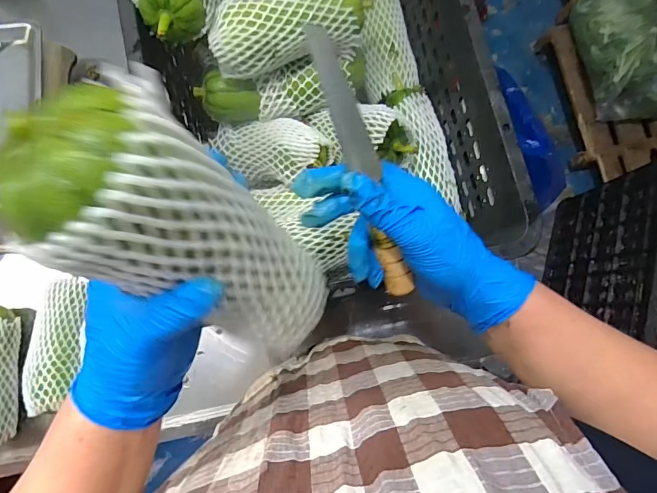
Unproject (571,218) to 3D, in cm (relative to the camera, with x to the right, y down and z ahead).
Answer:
(48.7, -5.7, 81.3)

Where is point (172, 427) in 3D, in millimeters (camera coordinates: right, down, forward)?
(-223, 258, 577)

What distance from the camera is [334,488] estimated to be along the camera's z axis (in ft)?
0.72

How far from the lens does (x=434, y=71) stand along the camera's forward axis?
19.88 inches

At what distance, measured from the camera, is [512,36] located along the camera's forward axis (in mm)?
1673

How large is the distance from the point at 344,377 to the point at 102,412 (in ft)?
0.59

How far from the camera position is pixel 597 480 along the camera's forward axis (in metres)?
0.19

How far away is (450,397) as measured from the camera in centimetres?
26.0

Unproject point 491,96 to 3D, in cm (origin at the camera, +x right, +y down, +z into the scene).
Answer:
(15.8, -14.6, 39.4)

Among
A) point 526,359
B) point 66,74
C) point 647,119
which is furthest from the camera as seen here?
point 647,119

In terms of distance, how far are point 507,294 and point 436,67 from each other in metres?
0.33

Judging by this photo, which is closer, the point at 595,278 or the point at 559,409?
the point at 559,409

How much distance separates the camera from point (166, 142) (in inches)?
6.40

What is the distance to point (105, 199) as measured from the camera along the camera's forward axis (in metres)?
0.14

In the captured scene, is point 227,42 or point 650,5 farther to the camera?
point 650,5

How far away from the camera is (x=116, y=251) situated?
0.16 meters

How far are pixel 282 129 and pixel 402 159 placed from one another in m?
0.15

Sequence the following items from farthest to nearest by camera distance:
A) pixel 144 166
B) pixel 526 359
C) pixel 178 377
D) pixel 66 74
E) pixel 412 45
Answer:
pixel 66 74 → pixel 412 45 → pixel 526 359 → pixel 178 377 → pixel 144 166

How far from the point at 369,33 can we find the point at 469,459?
522mm

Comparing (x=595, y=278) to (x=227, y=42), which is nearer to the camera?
(x=227, y=42)

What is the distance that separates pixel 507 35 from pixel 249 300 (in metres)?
1.88

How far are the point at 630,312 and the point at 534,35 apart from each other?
149.6cm

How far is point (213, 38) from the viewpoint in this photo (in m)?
0.43
